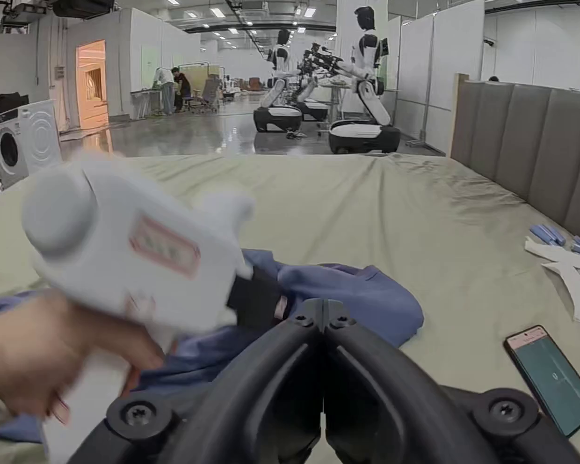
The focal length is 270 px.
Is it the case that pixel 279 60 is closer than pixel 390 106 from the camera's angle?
Yes

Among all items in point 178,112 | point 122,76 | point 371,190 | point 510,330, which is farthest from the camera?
point 178,112

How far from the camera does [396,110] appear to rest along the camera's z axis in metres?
3.789

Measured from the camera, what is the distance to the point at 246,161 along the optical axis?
0.932 m

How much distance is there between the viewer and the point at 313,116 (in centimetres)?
465.9

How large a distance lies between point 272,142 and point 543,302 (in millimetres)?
3331

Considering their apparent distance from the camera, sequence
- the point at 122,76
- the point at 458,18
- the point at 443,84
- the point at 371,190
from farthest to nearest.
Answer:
1. the point at 122,76
2. the point at 443,84
3. the point at 458,18
4. the point at 371,190

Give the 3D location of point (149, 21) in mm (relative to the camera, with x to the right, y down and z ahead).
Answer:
(-4282, -5713, 5323)

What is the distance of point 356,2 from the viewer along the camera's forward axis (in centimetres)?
426.6

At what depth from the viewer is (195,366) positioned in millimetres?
251

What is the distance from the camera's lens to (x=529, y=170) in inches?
21.56

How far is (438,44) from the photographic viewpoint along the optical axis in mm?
2281

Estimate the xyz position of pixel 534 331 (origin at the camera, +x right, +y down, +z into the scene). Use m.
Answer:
(0.314, 0.150, 0.238)

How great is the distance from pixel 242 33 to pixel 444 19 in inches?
252.75

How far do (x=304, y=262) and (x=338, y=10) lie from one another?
6599 millimetres

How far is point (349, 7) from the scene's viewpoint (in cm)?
436.6

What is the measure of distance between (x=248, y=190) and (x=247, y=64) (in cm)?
770.7

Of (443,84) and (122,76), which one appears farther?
(122,76)

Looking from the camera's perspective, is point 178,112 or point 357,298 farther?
point 178,112

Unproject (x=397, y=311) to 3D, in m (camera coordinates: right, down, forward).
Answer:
(0.119, 0.094, 0.281)

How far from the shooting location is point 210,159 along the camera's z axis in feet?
3.111

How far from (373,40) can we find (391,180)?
195.5cm

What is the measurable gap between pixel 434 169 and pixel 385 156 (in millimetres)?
228
